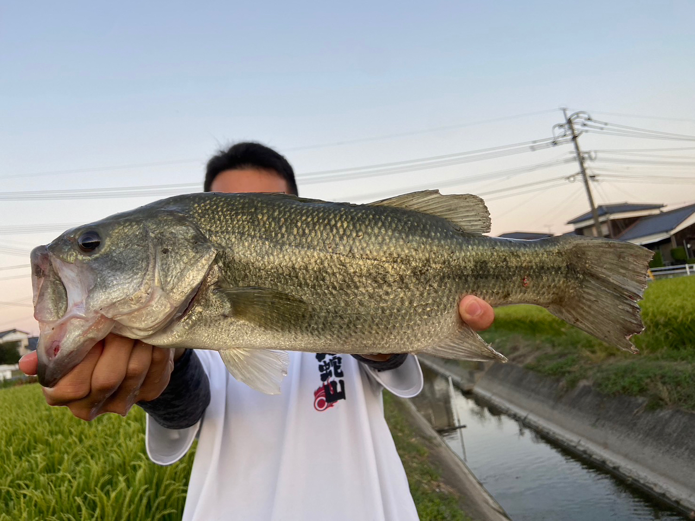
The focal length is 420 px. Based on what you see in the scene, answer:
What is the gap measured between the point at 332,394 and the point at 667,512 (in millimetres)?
6661

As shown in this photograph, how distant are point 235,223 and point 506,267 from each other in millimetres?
1379

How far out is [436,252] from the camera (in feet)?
6.89

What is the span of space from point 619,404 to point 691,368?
4.71ft

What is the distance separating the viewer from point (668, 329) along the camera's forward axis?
8.16 m

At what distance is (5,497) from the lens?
3918 mm

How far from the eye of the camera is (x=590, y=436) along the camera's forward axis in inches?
329

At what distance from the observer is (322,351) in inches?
76.7

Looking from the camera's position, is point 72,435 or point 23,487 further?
point 72,435

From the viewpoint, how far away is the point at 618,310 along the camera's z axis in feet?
7.13

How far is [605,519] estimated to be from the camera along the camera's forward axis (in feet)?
21.6

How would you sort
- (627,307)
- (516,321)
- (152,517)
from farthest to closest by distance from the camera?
(516,321), (152,517), (627,307)

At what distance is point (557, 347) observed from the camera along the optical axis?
1145 centimetres

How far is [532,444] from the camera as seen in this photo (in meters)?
9.51

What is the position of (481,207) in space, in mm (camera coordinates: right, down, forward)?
(738, -292, 2316)

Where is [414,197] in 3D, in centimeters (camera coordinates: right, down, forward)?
(37, -34, 229)

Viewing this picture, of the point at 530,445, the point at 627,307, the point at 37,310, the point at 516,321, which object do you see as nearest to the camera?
the point at 37,310

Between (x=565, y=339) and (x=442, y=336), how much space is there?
432 inches

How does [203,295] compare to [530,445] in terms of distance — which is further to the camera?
[530,445]

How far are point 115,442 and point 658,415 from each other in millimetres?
8144

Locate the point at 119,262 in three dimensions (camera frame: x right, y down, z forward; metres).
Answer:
(-0.97, 0.01, 1.80)

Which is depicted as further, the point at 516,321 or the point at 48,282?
the point at 516,321

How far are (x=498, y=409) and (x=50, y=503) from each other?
1132 centimetres
